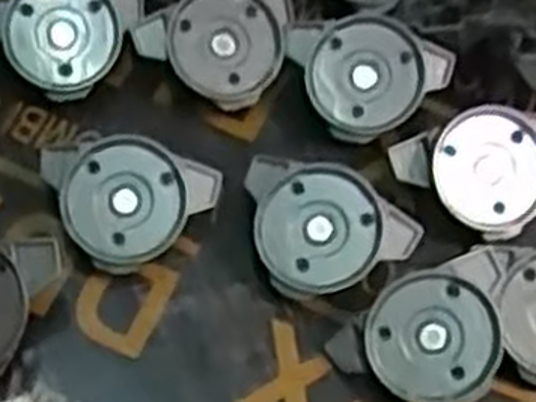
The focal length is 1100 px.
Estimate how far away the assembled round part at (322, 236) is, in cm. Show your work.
Edge pixels: (252, 229), (423, 229)
True size ≈ 5.8 cm
Apparent size = 423 - 252 = 171 px
Distance from the camera = focal length * true size / apparent size = 1100 * 5.8 / 171 = 37.3 cm
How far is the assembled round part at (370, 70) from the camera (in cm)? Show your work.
Edge pixels: (287, 56), (455, 56)
True size ≈ 6.2 cm
Apparent size = 455 - 287 = 168 px
Distance from the camera = focal length * true size / apparent size = 1100 * 6.2 / 168 = 40.6 cm
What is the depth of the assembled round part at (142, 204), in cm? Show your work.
Edge pixels: (41, 177), (223, 177)
True size ≈ 6.3 cm
Apparent size = 223 - 41 = 182 px
Distance from the camera = focal length * true size / apparent size = 1100 * 6.3 / 182 = 38.1 cm
